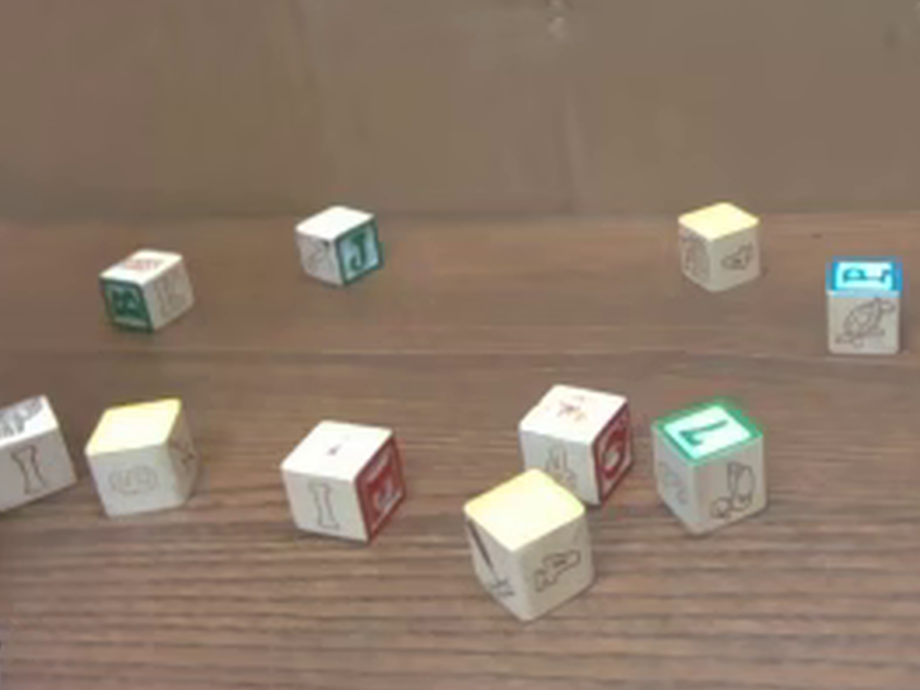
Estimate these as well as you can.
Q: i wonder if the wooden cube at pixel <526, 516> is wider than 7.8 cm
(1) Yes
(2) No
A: (2) No
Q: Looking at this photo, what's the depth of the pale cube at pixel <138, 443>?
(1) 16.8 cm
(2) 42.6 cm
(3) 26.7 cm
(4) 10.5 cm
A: (2) 42.6 cm
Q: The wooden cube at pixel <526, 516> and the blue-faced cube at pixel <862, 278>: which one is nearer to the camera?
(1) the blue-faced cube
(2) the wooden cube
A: (2) the wooden cube
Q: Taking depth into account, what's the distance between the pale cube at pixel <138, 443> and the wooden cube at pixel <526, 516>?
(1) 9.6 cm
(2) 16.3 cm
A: (2) 16.3 cm
